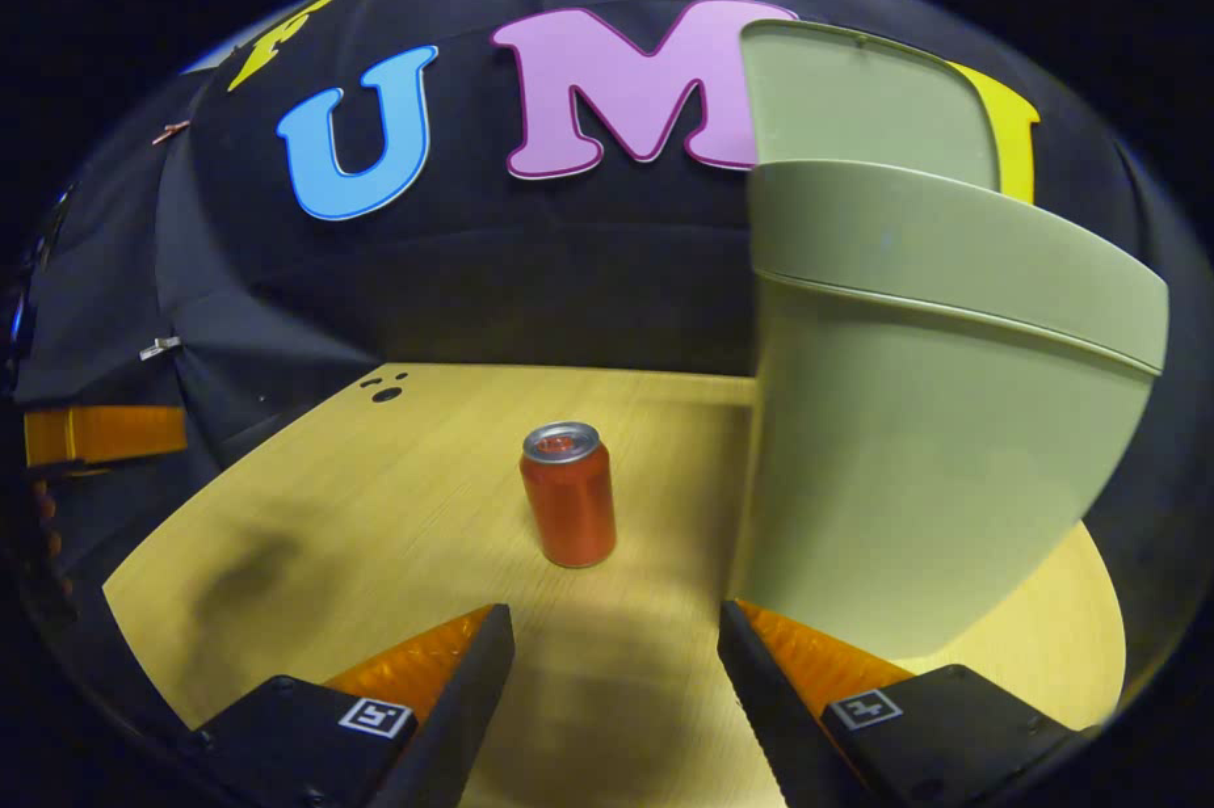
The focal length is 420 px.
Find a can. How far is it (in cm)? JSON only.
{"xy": [563, 453], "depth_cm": 28.9}
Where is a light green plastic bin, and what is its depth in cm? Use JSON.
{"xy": [925, 483], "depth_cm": 12.3}
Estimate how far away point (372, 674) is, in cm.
8.4
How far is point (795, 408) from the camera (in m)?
0.14
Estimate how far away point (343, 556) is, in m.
0.36
